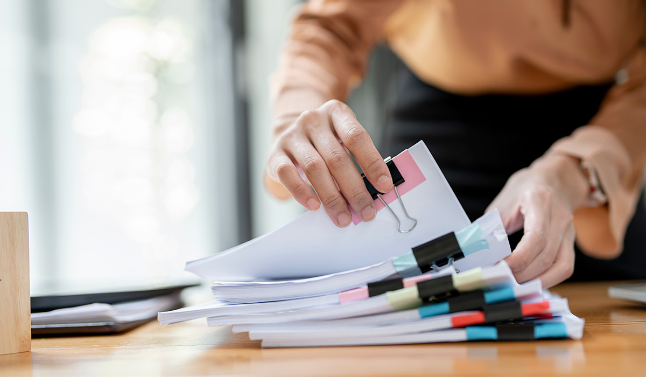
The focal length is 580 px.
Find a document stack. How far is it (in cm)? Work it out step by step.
Pixel: (384, 285)
Endpoints: (158, 318), (561, 298)
Apparent size = √((561 − 158)² + (318 − 298)²) = 403 px
Real size ≈ 26.7 cm
Distance from the camera = focal length × real size / apparent size = 580 × 26.7 / 403 = 38.4 cm
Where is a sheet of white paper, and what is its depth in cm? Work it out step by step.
Pixel: (349, 242)
Endpoints: (186, 268), (460, 206)
Apparent size = √((460 − 186)² + (268 − 206)²) = 281 px
Real size ≈ 20.2 cm
Distance from the camera = focal length × real size / apparent size = 580 × 20.2 / 281 = 41.7 cm
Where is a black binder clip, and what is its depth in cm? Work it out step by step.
Pixel: (395, 184)
Endpoints: (384, 159), (406, 232)
Apparent size = √((406 − 384)² + (232 − 159)²) = 76 px
Real size ≈ 5.5 cm
Distance from the camera = focal length × real size / apparent size = 580 × 5.5 / 76 = 42.0 cm
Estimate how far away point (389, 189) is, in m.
0.408
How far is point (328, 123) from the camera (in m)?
0.443
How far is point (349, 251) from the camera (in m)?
0.420
